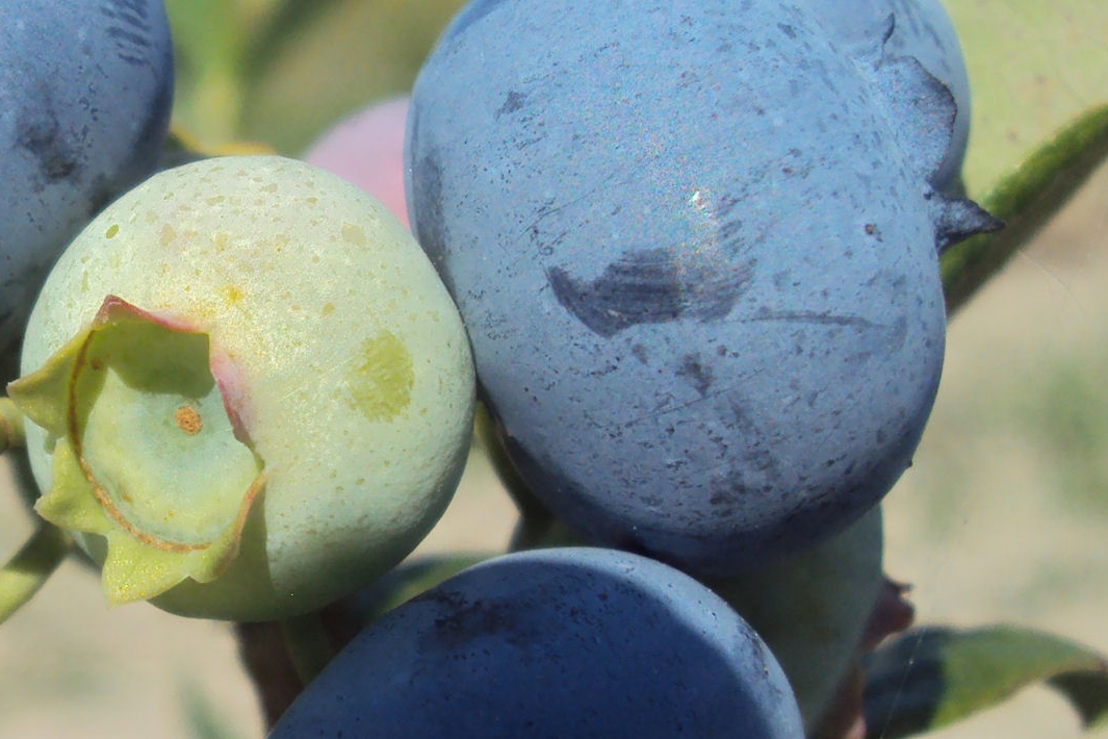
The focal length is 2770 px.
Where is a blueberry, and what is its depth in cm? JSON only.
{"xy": [683, 250], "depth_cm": 6.9}
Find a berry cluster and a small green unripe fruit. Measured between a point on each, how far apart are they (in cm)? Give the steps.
Berry cluster: at (223, 468), depth ~ 6.8 cm
Small green unripe fruit: at (243, 390), depth ~ 6.7 cm
Gap across the image ~ 0.2 cm
Depth gap = 6.8 - 6.7 = 0.1 cm
Total distance = sqrt(gap across the image**2 + depth gap**2) = sqrt(0.2**2 + 0.1**2) = 0.2 cm
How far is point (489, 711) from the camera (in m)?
0.068
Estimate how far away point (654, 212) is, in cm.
6.9
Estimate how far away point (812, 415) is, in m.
0.069
